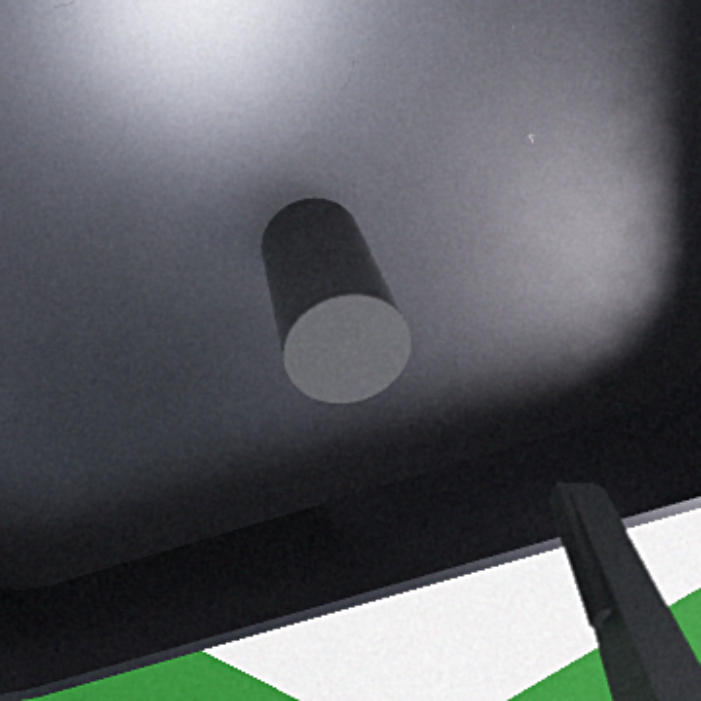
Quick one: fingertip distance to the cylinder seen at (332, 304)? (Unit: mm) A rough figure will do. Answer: about 42 mm
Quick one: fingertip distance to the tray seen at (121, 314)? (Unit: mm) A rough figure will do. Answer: about 93 mm
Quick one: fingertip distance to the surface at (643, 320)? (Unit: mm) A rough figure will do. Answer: about 152 mm
